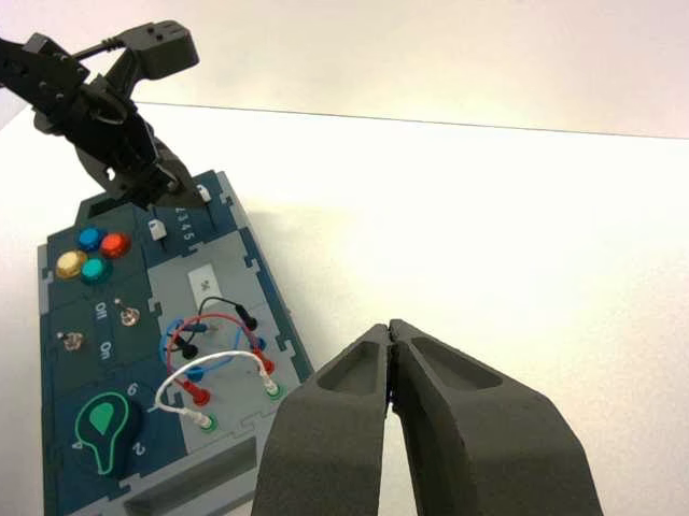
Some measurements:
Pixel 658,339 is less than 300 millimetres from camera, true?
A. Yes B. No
B.
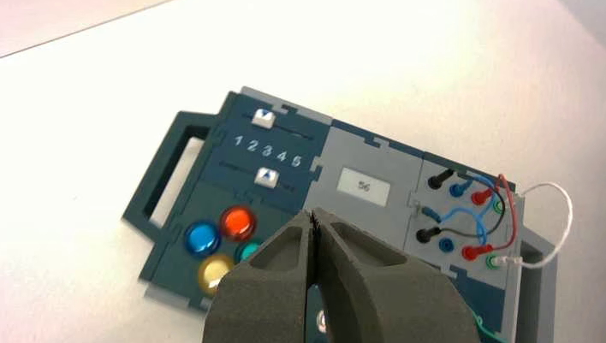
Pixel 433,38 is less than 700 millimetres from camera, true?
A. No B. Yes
B.
